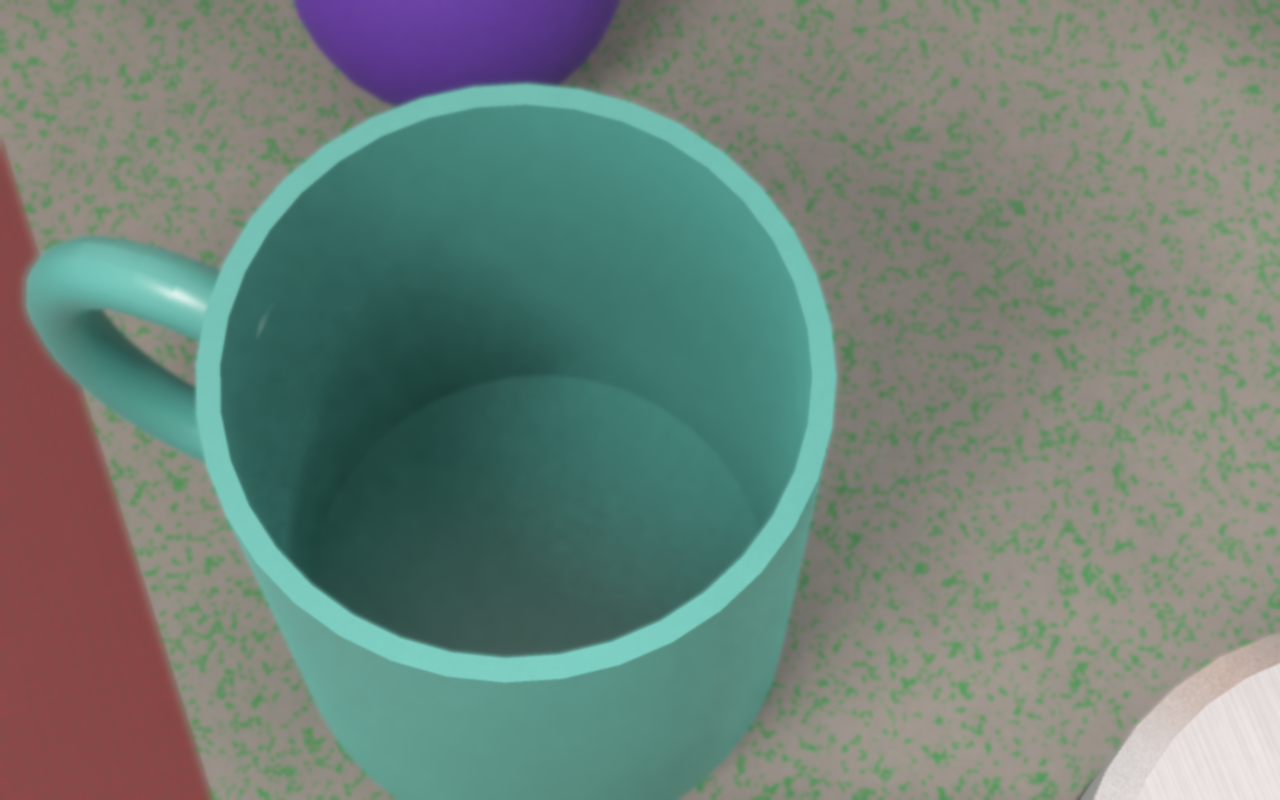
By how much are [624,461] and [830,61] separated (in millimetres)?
83

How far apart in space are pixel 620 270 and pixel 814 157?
0.076 metres

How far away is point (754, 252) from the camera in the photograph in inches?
12.95

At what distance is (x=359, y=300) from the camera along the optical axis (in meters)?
0.361

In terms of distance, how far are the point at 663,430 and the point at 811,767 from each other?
0.059 metres

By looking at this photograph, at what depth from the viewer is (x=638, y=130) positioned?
0.325 m

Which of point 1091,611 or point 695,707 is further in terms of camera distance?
point 1091,611

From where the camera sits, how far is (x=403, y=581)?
0.403 meters

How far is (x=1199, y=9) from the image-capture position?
445 mm

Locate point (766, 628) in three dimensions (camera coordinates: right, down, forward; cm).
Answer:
(1.7, 3.1, 34.1)

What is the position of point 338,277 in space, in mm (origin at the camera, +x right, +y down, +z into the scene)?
(-41, -17, 349)

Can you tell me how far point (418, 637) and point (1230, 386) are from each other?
0.458ft

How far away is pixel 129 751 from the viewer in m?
1.199

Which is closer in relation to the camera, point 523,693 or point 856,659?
point 523,693

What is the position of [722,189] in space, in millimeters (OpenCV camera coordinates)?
(11, -27, 324)

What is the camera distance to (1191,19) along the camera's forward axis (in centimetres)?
44.4

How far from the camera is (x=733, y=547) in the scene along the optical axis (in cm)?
40.5

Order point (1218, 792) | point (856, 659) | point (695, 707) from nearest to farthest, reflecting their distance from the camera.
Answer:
1. point (1218, 792)
2. point (695, 707)
3. point (856, 659)

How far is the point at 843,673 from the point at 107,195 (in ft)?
0.486

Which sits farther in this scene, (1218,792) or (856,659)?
(856,659)

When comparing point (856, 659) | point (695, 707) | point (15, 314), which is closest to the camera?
point (695, 707)

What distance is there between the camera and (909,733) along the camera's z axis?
1.309 ft

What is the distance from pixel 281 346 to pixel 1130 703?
149mm
